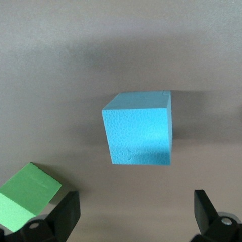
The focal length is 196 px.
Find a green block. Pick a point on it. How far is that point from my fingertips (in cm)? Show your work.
Where the fingertips would meet: at (137, 192), depth ≈ 16.4 cm
Green block: at (22, 196), depth ≈ 25.7 cm
Ahead = object depth - fingertip depth = 25.7 - 16.4 = 9.3 cm
Right of the fingertips ≈ -15.9 cm
Down from the fingertips ≈ 4.0 cm
Distance = √(ahead² + right² + down²) = √(9.3² + (-15.9)² + 4.0²) = 18.8 cm
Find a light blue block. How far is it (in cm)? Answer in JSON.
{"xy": [139, 129], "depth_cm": 17.2}
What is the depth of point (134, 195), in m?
0.29
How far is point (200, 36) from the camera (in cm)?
19.0
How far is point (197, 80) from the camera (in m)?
0.21
